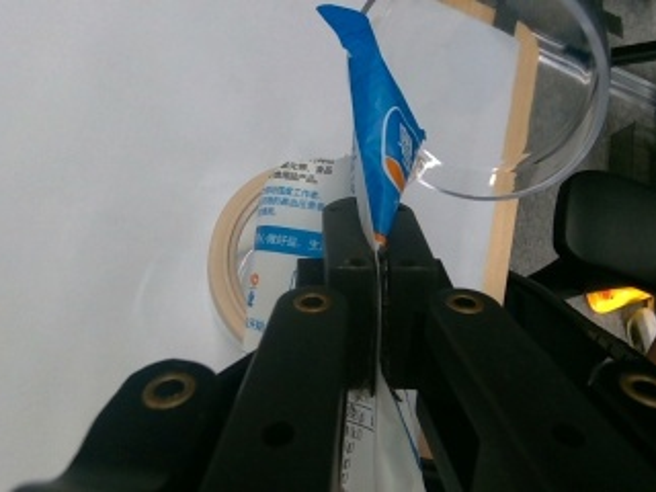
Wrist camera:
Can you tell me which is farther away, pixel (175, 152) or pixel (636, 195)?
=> pixel (636, 195)
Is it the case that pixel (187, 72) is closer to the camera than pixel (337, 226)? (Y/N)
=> N.
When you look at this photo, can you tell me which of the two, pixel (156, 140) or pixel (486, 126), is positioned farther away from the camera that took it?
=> pixel (486, 126)
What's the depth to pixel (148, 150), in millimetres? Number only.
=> 256
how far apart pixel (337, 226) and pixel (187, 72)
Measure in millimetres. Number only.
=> 215
